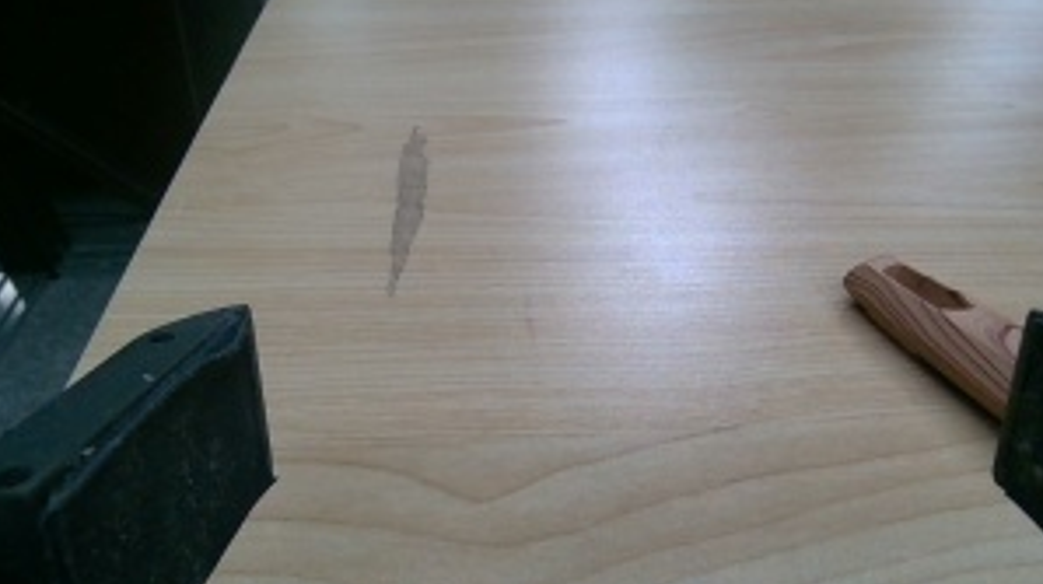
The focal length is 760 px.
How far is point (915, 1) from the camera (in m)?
0.379
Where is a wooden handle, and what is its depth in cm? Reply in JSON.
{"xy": [957, 333], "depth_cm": 17.1}
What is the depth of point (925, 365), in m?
0.182
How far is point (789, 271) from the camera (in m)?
0.209
